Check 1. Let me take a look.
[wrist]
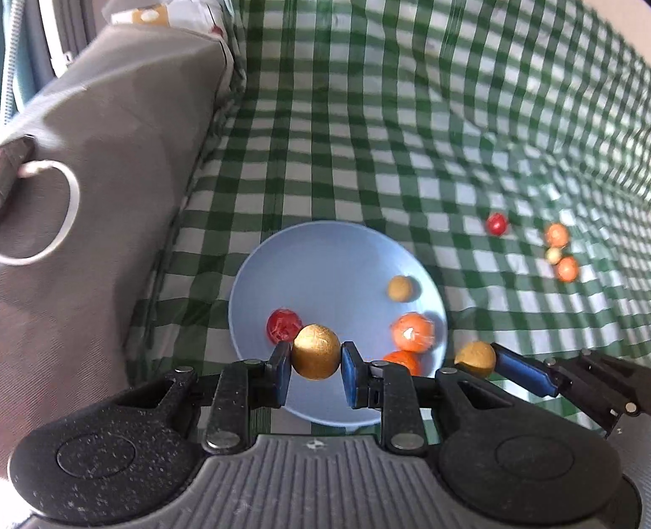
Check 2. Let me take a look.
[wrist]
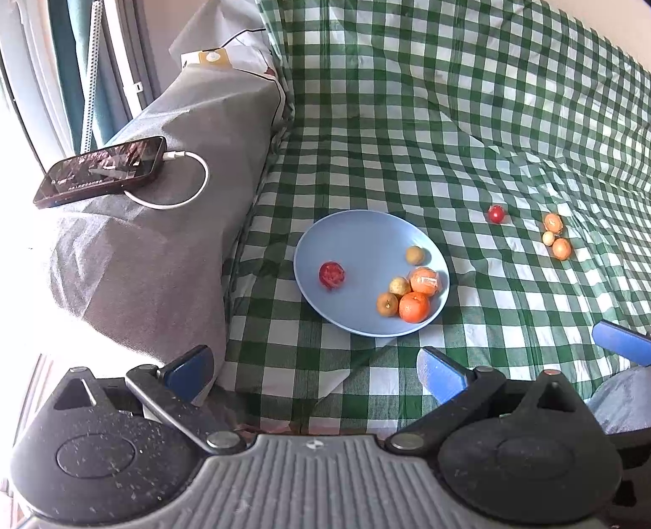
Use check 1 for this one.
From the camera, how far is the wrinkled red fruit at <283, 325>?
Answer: The depth is 25cm.
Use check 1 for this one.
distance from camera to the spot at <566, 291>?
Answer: The camera is 37cm from the spot at <566, 291>.
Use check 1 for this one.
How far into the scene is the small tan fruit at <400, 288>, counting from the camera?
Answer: I'd estimate 30cm.
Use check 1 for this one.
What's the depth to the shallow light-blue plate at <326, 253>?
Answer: Maybe 31cm.
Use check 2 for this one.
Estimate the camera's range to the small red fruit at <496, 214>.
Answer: That's 48cm.
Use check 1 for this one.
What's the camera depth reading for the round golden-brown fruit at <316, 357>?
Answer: 13cm.
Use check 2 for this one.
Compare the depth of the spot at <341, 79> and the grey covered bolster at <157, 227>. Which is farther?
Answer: The spot at <341, 79>, I'd say.
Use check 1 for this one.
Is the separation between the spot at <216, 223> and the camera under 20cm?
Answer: Nope.
